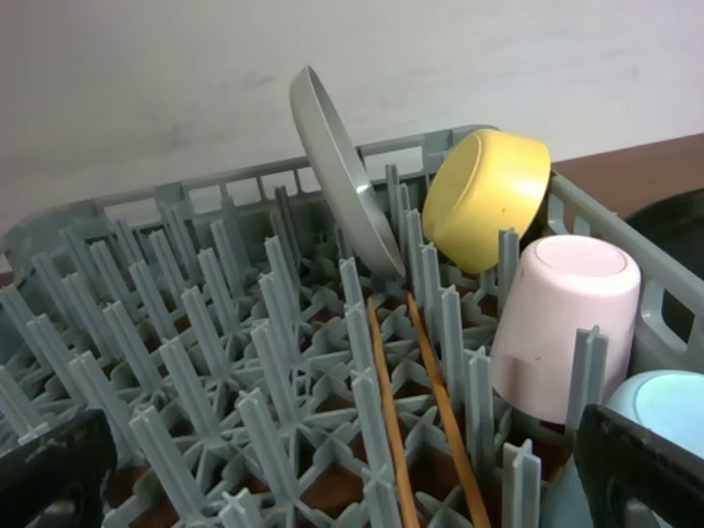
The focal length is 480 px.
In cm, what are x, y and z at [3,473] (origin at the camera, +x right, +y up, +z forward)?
(-5.0, -3.0, 6.8)

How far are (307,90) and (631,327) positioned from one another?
9.58 inches

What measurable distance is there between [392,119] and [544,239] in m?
0.36

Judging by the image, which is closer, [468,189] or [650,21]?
[468,189]

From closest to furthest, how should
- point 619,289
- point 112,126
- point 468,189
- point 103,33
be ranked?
point 619,289, point 468,189, point 103,33, point 112,126

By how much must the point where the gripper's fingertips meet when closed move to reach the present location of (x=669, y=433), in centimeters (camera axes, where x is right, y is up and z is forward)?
(10.1, -1.9, 5.3)

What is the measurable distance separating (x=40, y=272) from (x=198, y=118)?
24.3 centimetres

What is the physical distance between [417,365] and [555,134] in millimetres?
431

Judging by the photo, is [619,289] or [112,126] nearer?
[619,289]

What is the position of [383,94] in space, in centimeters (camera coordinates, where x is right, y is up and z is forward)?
(3.7, 20.1, 56.5)

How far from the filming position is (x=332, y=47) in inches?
21.07

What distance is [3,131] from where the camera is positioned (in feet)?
1.80

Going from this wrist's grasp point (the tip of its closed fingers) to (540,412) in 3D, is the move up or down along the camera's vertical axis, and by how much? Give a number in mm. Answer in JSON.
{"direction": "down", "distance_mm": 48}

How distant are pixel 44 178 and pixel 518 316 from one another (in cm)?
58.1

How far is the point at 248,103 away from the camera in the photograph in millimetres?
556

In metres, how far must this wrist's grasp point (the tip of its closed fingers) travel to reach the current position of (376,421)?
0.14

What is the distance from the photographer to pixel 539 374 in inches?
9.92

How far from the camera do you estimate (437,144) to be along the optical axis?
494mm

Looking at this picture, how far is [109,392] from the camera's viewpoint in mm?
281

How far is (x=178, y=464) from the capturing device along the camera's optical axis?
23.6 cm

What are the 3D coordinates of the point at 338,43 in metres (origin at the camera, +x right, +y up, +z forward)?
(-0.016, 0.248, 0.534)

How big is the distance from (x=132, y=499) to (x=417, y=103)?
49.1 centimetres

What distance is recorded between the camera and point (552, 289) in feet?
0.76

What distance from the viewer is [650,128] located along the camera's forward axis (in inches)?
24.27

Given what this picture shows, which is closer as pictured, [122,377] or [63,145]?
[122,377]

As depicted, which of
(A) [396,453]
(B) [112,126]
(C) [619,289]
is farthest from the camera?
(B) [112,126]

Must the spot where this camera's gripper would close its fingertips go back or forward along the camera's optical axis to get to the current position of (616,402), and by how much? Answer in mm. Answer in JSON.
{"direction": "forward", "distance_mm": 70}
